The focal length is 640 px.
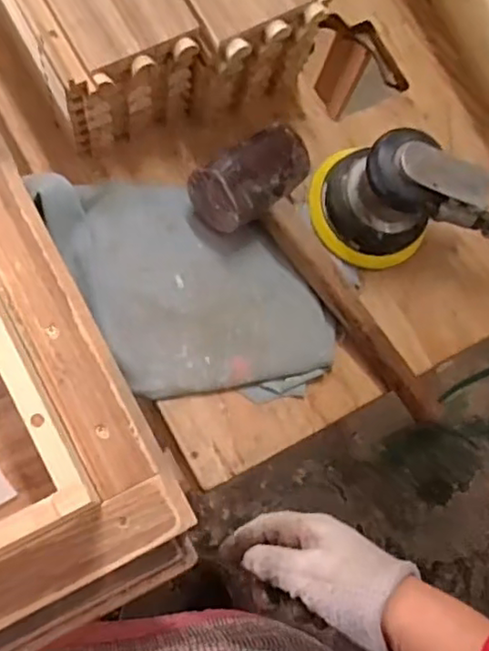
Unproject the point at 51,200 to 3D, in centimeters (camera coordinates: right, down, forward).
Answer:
(-16.2, -10.2, 54.4)

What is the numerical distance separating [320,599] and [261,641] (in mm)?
176

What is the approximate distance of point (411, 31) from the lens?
0.703 meters

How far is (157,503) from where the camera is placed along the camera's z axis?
1.516ft

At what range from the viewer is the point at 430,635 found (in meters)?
0.359

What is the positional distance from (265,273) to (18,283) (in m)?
0.211

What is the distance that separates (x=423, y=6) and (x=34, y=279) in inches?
19.62

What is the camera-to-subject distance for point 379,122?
66.4cm

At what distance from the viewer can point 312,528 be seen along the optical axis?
0.419m

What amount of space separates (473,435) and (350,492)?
30.9 centimetres

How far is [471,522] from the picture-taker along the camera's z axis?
1.333 meters

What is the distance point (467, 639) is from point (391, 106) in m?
0.501

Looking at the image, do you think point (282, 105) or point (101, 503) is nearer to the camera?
point (101, 503)

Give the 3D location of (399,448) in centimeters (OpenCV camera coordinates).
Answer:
(32.7, 26.4, 135.3)

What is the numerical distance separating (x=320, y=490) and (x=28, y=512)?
3.235 ft

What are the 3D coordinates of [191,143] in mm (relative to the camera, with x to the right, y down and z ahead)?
(-52, -169, 635)

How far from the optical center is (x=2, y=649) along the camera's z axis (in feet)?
1.462

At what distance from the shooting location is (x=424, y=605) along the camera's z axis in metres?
0.368

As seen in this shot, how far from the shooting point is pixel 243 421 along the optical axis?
55.8 cm

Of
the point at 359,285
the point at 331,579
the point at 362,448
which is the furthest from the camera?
the point at 362,448

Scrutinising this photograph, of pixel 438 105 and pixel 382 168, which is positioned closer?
pixel 382 168

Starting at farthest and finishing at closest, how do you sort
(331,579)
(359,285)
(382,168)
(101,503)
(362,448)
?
(362,448) → (359,285) → (382,168) → (101,503) → (331,579)

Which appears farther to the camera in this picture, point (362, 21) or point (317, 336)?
point (362, 21)
